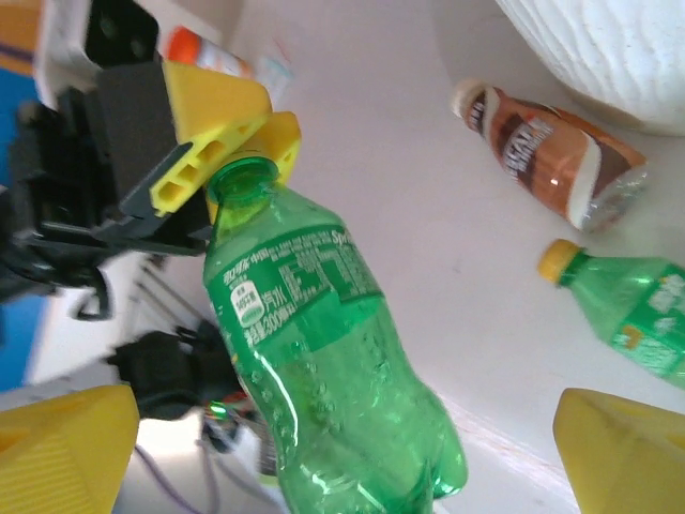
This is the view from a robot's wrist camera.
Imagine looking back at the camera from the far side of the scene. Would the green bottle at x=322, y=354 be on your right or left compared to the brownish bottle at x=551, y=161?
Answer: right
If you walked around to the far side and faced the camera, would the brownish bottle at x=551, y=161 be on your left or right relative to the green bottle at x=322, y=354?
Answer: left
